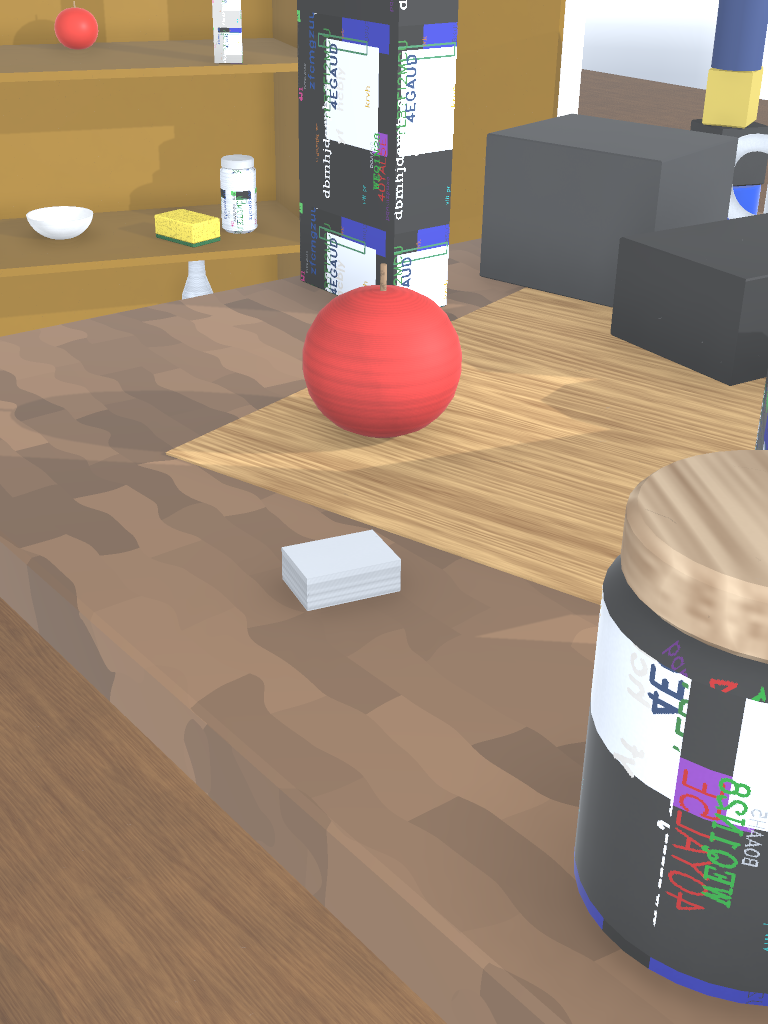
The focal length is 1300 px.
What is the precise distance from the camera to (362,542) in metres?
0.416

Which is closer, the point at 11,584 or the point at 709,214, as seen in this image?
the point at 11,584

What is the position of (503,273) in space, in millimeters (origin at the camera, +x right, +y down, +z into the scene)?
(65, -131, 710)

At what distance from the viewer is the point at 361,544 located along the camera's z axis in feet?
1.361

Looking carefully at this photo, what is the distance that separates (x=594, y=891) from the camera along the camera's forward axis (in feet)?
0.901

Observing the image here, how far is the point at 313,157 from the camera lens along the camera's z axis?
671mm

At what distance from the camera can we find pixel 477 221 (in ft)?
6.630

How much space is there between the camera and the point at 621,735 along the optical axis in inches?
9.97

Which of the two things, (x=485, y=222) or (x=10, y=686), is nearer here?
(x=485, y=222)

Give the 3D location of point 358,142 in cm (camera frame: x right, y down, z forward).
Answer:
(-1.3, -18.2, 63.8)

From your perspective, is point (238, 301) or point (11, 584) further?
point (238, 301)

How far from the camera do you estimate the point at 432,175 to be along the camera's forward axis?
0.637 meters

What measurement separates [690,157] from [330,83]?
0.604 ft

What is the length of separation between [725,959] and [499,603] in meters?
0.166

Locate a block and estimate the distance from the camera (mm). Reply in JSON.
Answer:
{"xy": [732, 97], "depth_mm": 789}

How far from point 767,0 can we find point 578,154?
0.679 feet

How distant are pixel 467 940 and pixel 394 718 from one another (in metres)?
0.081

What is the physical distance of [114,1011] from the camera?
111.3 centimetres
